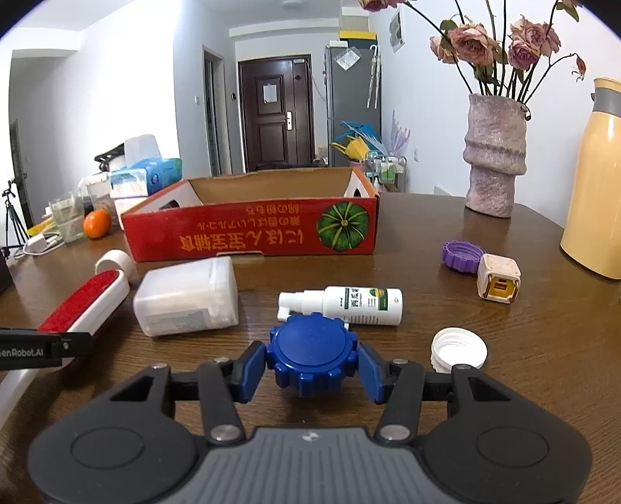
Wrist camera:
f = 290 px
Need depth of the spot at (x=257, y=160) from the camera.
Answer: 4425 mm
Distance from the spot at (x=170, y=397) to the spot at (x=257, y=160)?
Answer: 4865 mm
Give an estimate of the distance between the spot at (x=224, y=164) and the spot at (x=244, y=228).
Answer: 3864 mm
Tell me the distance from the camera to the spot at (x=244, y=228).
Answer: 320 mm
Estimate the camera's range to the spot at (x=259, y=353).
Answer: 124 mm
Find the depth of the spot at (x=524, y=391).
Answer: 150 mm
